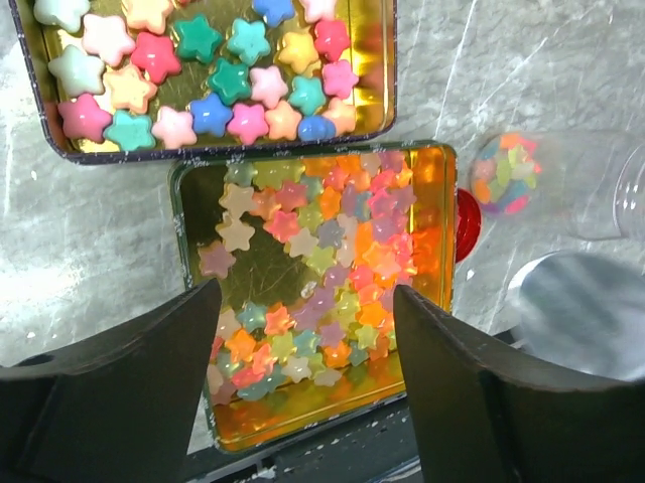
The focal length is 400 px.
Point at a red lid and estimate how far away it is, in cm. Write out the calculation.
Position in the image: (469, 215)
Edge pixels: (468, 255), (469, 192)
Size in the image = sqrt((469 - 468)^2 + (255 - 192)^2) = 63 px
Actual size: about 5.2 cm
Depth = focal length * actual size / size in the image = 400 * 5.2 / 63 = 33.0 cm
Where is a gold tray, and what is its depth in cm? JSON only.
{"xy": [368, 19], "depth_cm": 22.8}
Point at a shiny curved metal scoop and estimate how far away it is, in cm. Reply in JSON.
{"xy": [576, 302], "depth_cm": 16.8}
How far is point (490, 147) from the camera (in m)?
0.328
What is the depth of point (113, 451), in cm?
7.6
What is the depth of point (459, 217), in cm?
31.9
